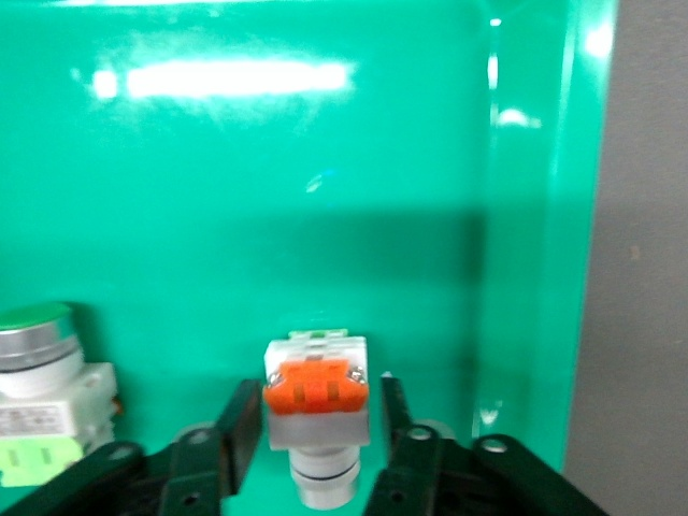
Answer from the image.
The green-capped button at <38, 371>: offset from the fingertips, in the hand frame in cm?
Left 10.2 cm, up 2.4 cm, back 1.3 cm
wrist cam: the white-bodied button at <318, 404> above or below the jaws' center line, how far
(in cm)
Up 1.4 cm
